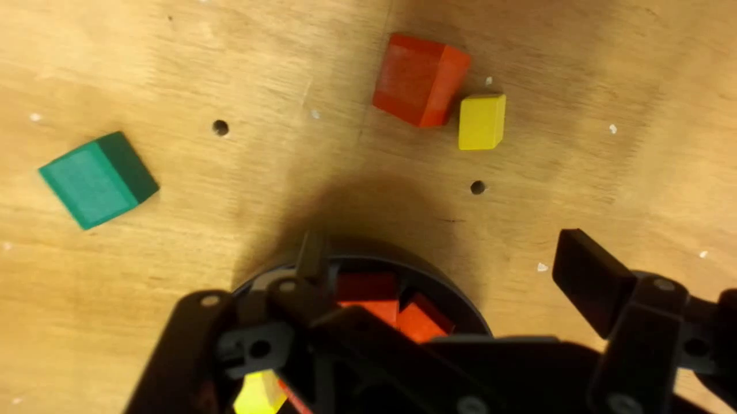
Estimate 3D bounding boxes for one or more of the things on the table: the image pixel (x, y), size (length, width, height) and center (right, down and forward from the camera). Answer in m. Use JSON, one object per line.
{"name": "green block", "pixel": [103, 179], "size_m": [0.040, 0.039, 0.028], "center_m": [-0.148, -0.017, 0.240]}

